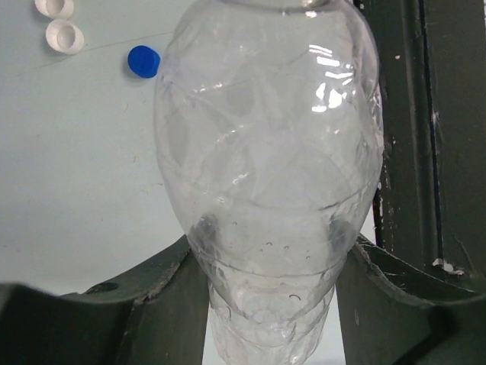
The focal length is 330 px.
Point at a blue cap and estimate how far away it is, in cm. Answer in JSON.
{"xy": [143, 59], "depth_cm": 32.6}
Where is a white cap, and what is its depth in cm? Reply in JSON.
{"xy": [65, 38], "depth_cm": 33.0}
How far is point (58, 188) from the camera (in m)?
0.350
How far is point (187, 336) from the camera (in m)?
0.094
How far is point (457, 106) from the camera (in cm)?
32.5
